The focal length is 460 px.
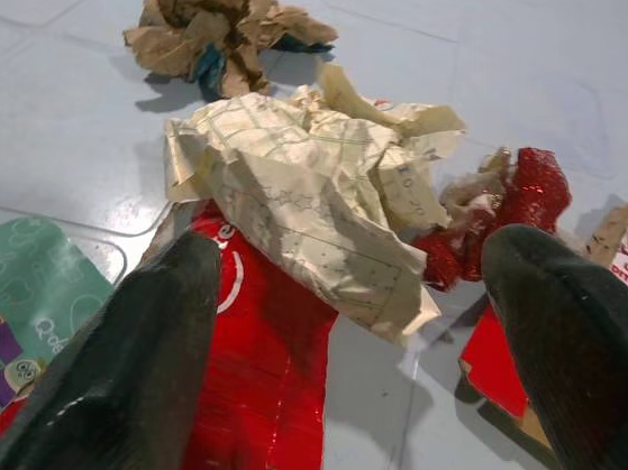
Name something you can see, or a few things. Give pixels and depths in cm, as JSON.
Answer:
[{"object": "cream wad", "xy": [300, 199], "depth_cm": 13.6}]

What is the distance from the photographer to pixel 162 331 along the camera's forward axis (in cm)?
6.6

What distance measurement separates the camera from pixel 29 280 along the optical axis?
14.4 cm

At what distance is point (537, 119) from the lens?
0.933 feet

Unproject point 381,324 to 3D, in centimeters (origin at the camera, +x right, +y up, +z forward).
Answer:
(1.9, -2.5, 12.9)

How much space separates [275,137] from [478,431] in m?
0.125

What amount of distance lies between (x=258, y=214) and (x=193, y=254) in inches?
1.98

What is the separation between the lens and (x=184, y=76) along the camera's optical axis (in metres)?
0.215

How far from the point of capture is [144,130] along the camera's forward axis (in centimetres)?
20.4

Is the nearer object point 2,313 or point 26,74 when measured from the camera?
point 2,313

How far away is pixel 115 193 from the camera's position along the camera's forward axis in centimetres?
18.3

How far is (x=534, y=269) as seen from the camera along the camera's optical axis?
3.15 inches

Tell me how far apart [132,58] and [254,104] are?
10.1 centimetres

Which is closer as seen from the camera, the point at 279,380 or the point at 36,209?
the point at 279,380

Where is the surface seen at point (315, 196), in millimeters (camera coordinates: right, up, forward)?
(0, 12, 139)

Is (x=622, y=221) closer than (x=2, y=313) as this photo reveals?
No

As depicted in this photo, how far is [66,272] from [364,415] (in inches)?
4.34

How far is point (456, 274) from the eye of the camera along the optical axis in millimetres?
151
